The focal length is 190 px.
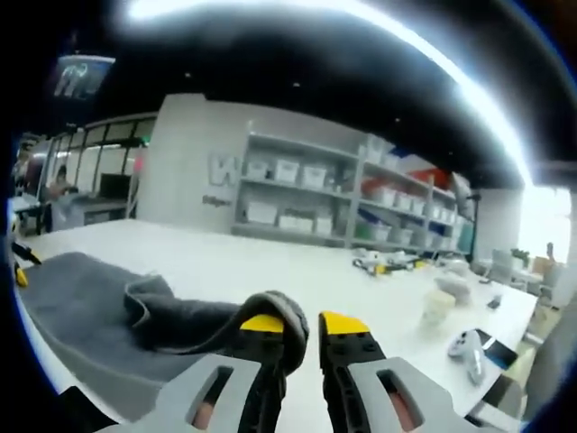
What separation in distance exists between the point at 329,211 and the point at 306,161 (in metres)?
0.87

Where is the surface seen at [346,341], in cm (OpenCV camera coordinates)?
(2.2, 5.6, 7.8)

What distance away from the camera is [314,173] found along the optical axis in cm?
228.2

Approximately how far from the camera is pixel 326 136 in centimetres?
293.1

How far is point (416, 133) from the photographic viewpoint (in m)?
2.71

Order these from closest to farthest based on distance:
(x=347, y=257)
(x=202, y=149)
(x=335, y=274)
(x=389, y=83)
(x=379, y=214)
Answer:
(x=335, y=274), (x=347, y=257), (x=389, y=83), (x=202, y=149), (x=379, y=214)

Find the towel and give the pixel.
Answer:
(136, 310)

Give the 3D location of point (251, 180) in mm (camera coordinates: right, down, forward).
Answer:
(-578, -526, 2194)

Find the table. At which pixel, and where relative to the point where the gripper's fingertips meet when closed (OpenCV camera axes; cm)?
[270, 266], offset (-11.9, 9.6, 55.4)

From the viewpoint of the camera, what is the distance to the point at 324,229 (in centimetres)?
271.7

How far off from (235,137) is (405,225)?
138.55 inches

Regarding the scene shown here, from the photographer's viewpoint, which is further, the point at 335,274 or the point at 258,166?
the point at 258,166

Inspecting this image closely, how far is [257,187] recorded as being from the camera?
275.9cm

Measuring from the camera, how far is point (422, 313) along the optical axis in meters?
0.41

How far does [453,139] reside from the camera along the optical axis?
2.38m

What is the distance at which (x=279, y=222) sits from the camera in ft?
8.38

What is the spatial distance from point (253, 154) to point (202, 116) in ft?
3.66

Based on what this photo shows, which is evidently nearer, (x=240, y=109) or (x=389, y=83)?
(x=389, y=83)

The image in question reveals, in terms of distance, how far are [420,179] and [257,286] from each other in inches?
166.06
